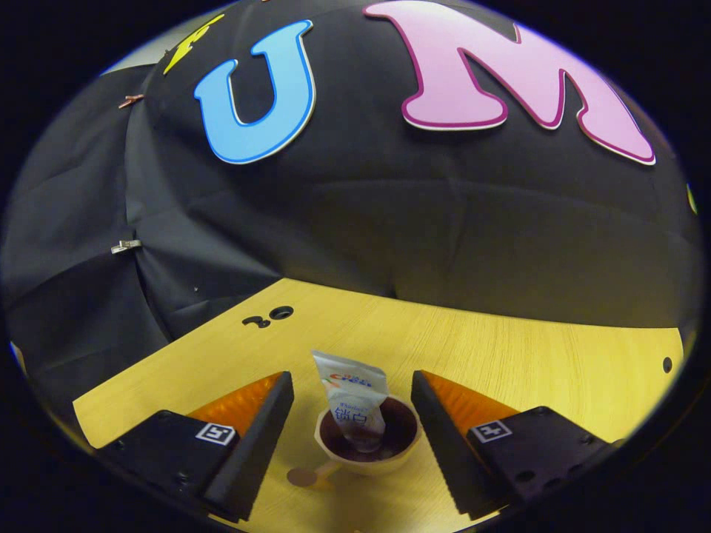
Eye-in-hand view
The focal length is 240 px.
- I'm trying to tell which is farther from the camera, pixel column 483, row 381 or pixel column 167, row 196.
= pixel column 167, row 196
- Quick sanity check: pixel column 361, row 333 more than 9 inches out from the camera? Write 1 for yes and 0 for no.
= 1
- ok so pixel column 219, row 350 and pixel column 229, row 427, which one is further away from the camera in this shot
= pixel column 219, row 350
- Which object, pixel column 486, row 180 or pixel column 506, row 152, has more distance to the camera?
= pixel column 486, row 180
